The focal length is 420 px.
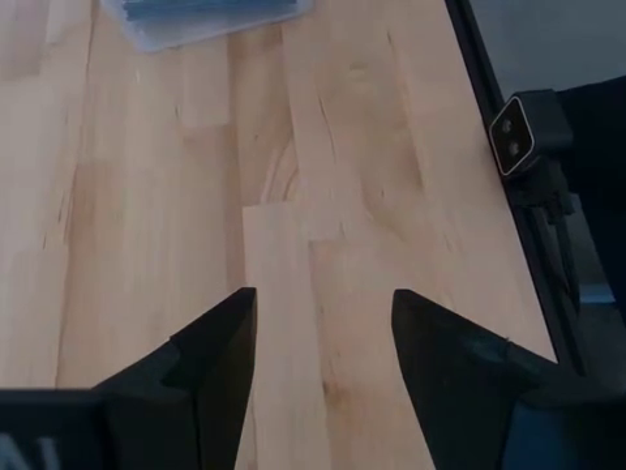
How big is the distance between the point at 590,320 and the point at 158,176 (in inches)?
13.13

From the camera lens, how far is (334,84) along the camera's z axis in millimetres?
370

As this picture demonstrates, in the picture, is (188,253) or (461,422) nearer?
(461,422)

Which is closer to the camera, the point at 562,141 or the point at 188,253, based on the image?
the point at 562,141

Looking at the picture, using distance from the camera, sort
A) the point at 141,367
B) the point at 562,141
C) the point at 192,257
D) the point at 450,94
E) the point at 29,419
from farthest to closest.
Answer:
the point at 450,94 → the point at 192,257 → the point at 562,141 → the point at 141,367 → the point at 29,419

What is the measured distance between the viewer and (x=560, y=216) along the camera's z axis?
0.29 m

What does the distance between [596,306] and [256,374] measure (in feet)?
0.78

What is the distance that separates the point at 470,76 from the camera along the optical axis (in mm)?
369

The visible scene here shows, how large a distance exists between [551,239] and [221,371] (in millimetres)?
300

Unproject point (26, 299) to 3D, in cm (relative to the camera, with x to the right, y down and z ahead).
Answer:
(-21.5, 4.8, 30.3)

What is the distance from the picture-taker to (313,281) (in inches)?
11.98

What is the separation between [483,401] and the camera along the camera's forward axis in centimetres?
6.8

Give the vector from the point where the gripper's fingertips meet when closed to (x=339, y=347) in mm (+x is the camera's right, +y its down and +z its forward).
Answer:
(13, 56, 177)

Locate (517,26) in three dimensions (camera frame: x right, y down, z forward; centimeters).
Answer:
(18.5, -18.9, 39.2)

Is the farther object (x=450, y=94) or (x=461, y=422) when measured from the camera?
(x=450, y=94)

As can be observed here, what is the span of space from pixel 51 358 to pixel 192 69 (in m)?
0.27

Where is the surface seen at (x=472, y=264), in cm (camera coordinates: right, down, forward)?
(11.4, 2.1, 30.7)

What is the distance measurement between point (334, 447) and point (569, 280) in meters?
0.19

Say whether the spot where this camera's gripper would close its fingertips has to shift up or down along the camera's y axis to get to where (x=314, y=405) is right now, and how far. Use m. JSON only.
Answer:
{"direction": "down", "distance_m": 0.090}

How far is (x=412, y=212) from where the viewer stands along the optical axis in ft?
1.06

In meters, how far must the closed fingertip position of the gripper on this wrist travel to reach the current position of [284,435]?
0.19

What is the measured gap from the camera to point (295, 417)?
0.27 metres

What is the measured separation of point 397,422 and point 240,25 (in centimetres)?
36.5

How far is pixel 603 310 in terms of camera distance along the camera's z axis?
0.968 ft

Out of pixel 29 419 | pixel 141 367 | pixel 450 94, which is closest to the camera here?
pixel 29 419

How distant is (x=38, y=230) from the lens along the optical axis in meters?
0.32

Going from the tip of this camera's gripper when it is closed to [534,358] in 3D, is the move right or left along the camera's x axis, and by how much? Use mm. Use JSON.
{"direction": "right", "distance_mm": 32}
